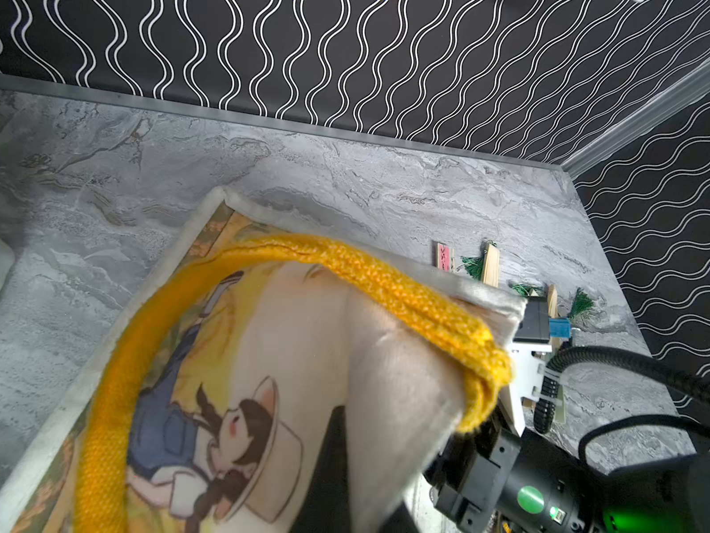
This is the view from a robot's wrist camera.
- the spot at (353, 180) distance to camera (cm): 45.2
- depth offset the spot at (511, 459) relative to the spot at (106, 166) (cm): -13.7
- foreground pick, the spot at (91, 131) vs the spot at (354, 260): spot at (354, 260)
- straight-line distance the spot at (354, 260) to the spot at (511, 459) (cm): 16.9
